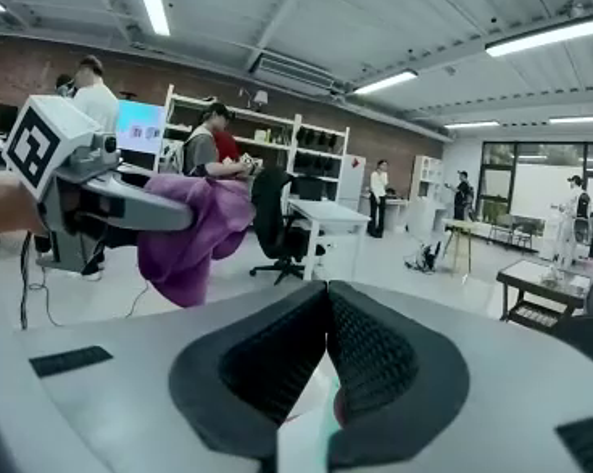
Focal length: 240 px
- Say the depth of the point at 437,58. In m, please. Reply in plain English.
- I'd estimate 2.10 meters.
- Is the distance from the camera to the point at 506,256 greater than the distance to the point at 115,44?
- Yes.
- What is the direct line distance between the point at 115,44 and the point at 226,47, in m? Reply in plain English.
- I get 2.03 meters.
